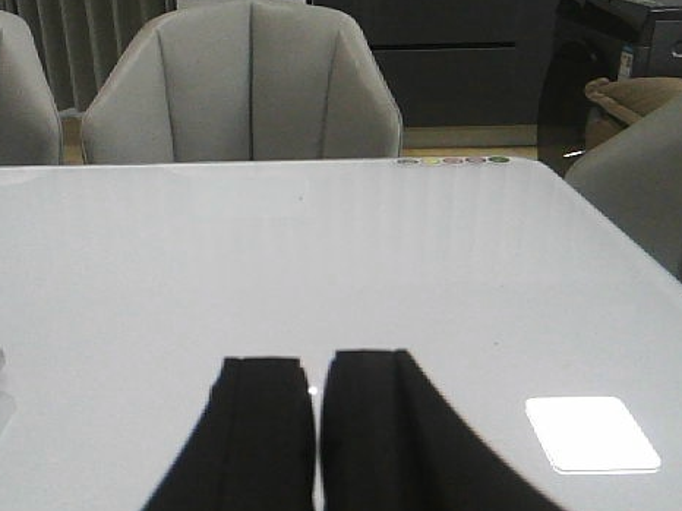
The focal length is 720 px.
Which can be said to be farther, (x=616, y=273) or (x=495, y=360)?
(x=616, y=273)

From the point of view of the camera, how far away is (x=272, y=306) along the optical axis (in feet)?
1.813

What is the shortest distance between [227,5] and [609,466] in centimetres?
95.4

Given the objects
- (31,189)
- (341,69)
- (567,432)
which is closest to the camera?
(567,432)

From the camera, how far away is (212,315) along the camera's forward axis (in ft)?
1.765

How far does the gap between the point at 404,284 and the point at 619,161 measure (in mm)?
346

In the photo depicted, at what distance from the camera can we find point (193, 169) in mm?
847

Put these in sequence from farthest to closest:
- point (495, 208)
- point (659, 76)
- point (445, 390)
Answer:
point (659, 76), point (495, 208), point (445, 390)

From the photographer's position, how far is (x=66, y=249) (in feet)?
2.105

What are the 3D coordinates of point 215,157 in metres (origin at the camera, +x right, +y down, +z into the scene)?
(-0.200, -0.157, 1.136)

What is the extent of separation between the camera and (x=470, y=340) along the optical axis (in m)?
0.514

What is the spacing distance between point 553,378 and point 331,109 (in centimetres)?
70.1

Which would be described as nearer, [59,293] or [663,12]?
[59,293]

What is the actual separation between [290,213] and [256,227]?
4.9 centimetres

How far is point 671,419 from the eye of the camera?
0.439m

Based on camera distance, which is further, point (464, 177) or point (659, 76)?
point (659, 76)

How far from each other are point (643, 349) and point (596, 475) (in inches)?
5.56

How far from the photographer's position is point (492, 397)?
0.455 metres

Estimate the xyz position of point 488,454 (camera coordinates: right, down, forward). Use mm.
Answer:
(18, 24, 90)

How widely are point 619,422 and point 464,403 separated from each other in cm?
8.7

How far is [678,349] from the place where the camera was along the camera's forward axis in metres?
0.508

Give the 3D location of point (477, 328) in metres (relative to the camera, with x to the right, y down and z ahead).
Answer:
(0.098, 0.052, 0.528)

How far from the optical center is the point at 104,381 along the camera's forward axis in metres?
0.461
